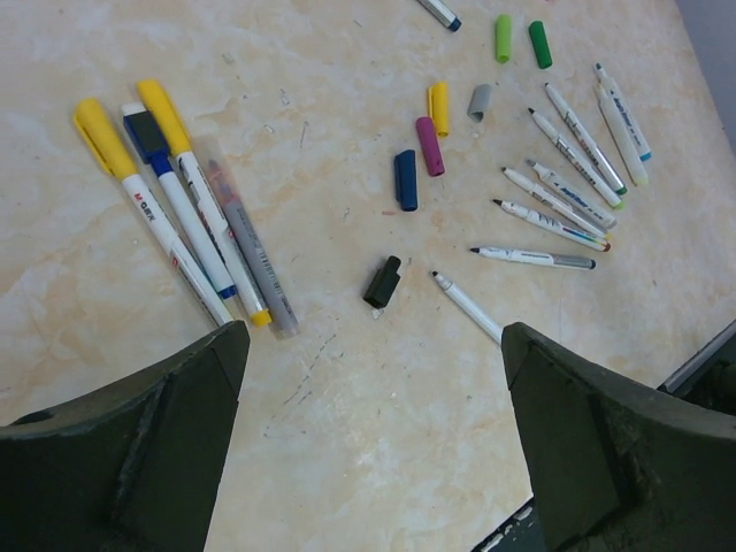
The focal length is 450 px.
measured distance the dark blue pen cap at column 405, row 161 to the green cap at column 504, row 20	19 centimeters
